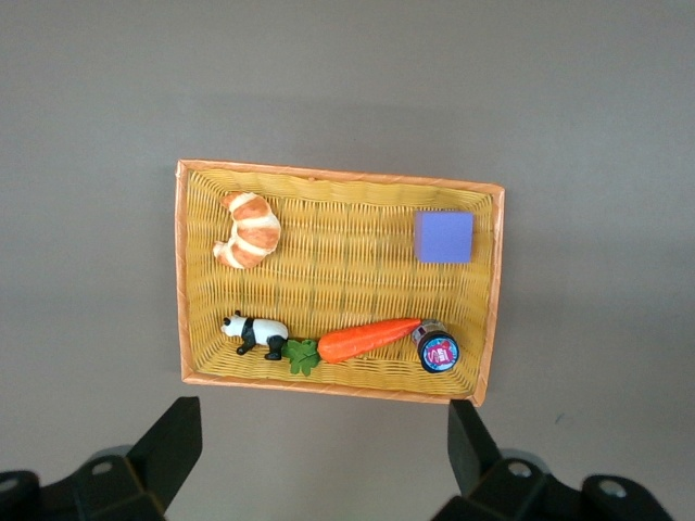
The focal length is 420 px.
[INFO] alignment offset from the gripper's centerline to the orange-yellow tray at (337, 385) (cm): 1 left; 13 down
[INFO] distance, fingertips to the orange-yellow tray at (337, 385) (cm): 39
